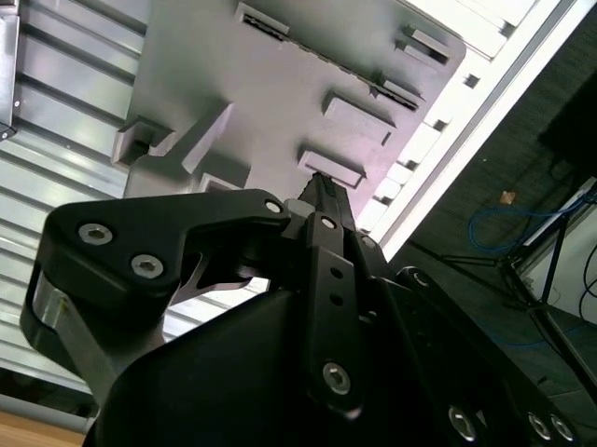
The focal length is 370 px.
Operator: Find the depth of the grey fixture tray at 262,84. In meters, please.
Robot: 0.284 meters
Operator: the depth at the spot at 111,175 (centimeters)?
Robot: 33.9 centimeters
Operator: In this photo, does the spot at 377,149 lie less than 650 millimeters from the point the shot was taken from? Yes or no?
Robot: Yes
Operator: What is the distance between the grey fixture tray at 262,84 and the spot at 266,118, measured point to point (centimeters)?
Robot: 2.7 centimeters
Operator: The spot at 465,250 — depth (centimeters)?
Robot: 136.9 centimeters
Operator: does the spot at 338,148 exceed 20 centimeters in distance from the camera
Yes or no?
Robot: Yes
